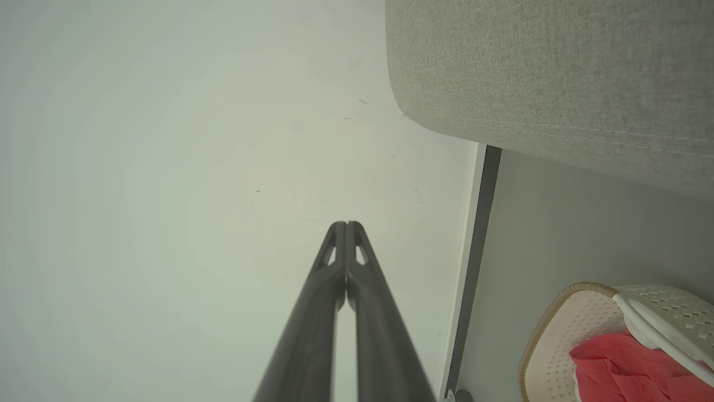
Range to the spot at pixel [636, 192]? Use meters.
About 0.380 m from the camera.
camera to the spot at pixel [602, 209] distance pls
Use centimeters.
43.4 cm, roughly.
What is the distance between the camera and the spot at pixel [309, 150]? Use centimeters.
It's about 59.2 cm away.
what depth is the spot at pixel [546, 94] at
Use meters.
Estimated at 0.152 m.
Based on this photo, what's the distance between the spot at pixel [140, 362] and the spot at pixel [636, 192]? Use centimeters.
It's about 120.0 cm.
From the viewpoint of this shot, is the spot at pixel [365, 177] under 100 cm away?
yes
